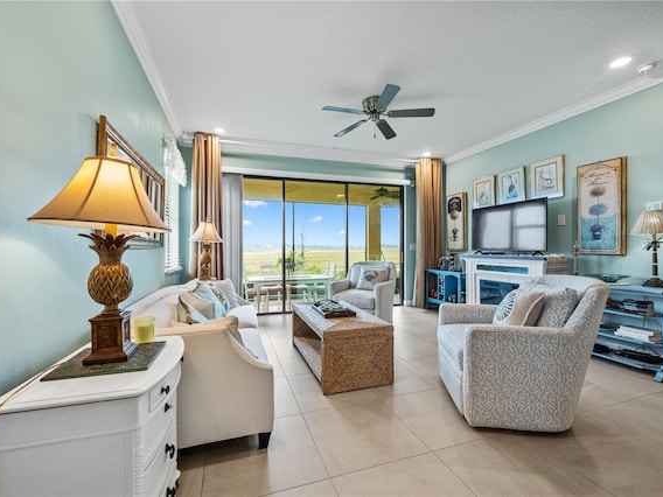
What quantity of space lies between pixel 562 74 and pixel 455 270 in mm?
3075

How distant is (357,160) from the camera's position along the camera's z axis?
5199mm

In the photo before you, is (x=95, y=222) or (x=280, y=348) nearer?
(x=95, y=222)

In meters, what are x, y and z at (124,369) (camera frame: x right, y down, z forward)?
(-0.72, 0.42, 0.99)

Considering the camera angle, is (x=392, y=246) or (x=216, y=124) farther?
(x=392, y=246)

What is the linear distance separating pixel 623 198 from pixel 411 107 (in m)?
2.42

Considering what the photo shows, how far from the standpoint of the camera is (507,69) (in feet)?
9.05

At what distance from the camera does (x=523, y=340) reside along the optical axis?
1.75 m

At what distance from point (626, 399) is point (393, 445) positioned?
1.90 meters

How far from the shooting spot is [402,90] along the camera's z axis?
3.07 m

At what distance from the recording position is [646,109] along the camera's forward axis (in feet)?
9.81

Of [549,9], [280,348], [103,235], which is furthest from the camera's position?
[280,348]

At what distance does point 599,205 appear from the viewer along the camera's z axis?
3328 mm

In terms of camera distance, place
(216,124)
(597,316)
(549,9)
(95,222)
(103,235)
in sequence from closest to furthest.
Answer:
(95,222)
(103,235)
(597,316)
(549,9)
(216,124)

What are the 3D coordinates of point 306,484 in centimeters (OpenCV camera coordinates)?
(-12, 113, 140)

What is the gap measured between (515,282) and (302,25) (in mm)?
3758

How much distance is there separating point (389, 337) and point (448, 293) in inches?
124

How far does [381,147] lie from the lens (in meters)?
4.86

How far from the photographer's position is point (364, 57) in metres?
2.52

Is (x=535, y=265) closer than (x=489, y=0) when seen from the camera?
No

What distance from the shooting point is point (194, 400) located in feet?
4.84

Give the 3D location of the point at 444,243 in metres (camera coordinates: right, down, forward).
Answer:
(2.14, -0.10, 5.62)

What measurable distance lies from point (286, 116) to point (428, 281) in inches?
149
